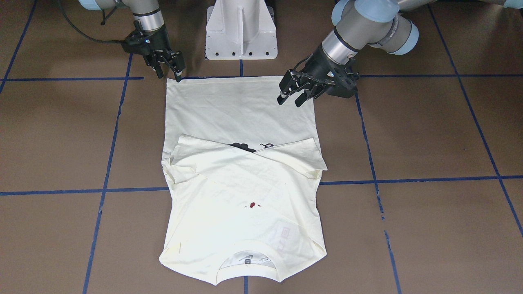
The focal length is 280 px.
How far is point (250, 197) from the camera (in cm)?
81.2
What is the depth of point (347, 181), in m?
0.85
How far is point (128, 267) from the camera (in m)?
0.73
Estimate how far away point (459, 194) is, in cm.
85.0
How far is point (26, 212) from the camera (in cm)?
77.8
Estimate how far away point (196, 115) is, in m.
0.92
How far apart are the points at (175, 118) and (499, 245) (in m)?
1.03
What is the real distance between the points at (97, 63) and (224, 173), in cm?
62.6
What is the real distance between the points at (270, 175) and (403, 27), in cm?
49.9
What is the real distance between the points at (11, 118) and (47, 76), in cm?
17.9
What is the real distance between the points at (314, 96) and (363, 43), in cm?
19.7
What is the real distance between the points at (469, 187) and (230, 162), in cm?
73.2
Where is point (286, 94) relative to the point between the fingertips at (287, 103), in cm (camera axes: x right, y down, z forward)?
-0.7, -1.4, -5.8
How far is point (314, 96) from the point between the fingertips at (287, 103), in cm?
7.5
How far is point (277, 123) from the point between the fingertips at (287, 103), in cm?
16.6
